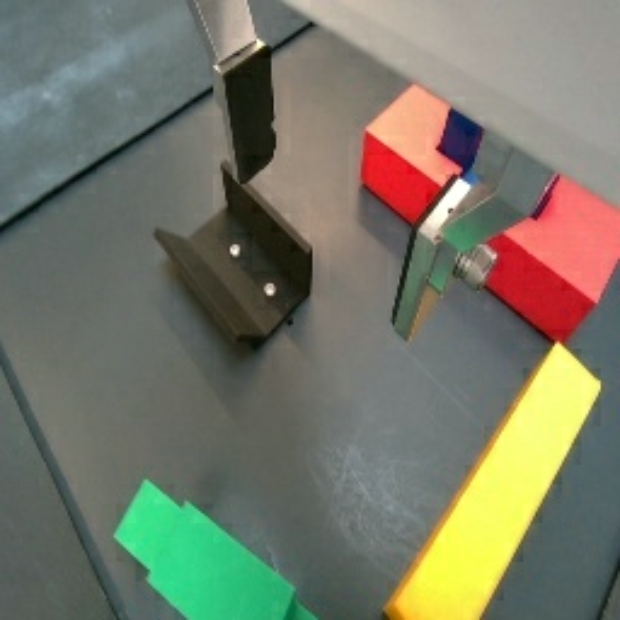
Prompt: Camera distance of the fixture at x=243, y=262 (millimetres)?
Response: 372

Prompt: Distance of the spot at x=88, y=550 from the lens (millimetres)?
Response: 267

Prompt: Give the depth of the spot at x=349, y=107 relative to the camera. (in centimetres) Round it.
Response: 49

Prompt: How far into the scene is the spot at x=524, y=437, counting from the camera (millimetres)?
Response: 265

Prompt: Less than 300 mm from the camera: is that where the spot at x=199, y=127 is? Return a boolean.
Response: False

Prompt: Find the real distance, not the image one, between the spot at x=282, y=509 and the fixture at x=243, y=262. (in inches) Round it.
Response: 7

